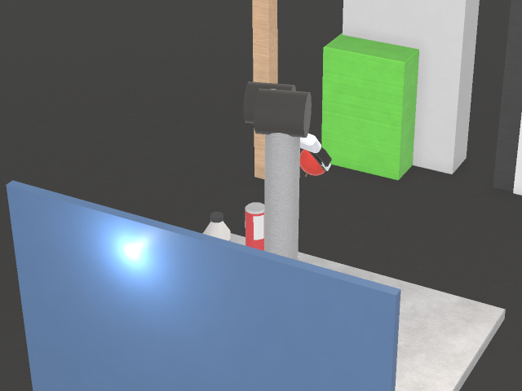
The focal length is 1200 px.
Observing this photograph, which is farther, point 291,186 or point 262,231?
point 262,231

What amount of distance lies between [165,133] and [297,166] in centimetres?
323.3

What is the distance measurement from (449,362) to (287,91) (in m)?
0.739

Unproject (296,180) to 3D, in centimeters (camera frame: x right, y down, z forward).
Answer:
(6.7, -2.9, 227.6)

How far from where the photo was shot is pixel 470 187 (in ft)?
16.337

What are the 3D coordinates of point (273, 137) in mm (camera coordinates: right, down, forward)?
(23, -108, 2228)

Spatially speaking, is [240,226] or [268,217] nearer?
[268,217]

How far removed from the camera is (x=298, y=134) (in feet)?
7.265

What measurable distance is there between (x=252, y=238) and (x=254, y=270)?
0.817 metres

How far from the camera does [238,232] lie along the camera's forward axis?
184.38 inches

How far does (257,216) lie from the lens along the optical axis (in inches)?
112.85

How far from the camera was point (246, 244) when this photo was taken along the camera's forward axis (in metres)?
2.923

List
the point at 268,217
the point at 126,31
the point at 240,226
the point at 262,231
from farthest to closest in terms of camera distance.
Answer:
the point at 126,31 → the point at 240,226 → the point at 262,231 → the point at 268,217

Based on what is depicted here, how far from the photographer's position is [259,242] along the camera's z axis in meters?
2.904

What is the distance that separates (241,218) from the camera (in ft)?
15.670

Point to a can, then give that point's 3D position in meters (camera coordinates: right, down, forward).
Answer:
(254, 226), at (-0.015, 0.073, 2.880)

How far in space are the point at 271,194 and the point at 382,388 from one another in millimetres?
443

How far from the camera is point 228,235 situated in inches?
111.09
